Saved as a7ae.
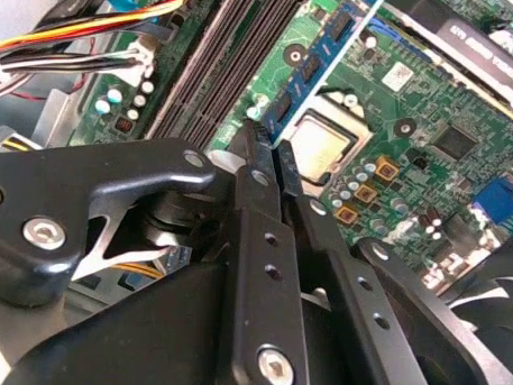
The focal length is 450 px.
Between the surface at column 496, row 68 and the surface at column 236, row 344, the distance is 14.5 centimetres.
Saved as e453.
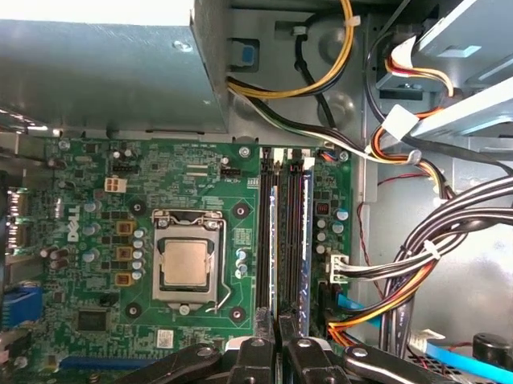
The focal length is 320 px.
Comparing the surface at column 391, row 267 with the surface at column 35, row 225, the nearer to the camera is the surface at column 391, row 267.
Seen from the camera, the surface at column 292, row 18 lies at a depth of 24.9 centimetres.
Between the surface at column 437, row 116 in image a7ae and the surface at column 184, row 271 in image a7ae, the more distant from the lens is the surface at column 437, row 116 in image a7ae.
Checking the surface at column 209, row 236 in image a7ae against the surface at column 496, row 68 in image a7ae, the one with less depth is the surface at column 209, row 236 in image a7ae.
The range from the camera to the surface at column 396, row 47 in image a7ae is 22.6 centimetres.
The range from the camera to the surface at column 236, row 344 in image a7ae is 6.7 centimetres.
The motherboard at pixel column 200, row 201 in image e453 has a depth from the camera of 23.3 centimetres.
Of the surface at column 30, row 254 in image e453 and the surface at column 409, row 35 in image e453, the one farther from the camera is the surface at column 30, row 254 in image e453.
